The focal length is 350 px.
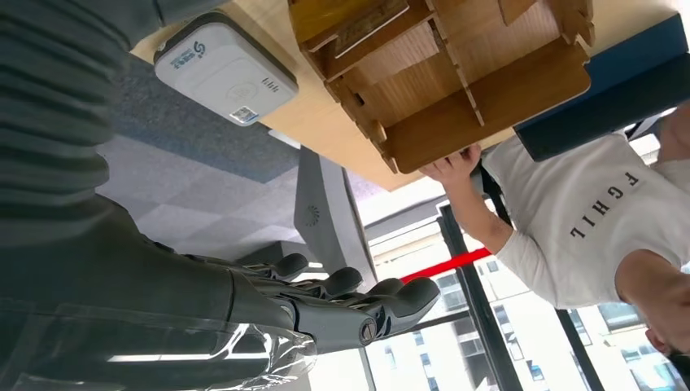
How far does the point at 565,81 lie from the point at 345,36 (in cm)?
21.6

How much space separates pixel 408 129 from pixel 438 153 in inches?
1.99

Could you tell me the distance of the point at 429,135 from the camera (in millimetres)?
382

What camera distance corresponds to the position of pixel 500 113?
348 millimetres

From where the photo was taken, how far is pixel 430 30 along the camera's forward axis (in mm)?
297

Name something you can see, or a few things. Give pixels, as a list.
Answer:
- white card reader (226, 72)

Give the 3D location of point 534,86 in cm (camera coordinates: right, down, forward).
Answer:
(18.5, -11.1, 33.9)

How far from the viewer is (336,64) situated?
11.60 inches

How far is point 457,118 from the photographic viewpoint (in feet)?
1.216

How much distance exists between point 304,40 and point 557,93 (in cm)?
23.6

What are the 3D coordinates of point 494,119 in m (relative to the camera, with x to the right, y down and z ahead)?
(0.151, -0.081, 0.349)

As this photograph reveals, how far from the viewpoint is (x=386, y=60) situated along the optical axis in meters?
0.324

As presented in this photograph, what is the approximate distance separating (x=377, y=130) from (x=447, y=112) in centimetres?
7.9

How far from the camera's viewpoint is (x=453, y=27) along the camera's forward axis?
0.315m

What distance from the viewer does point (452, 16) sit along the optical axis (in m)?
0.305
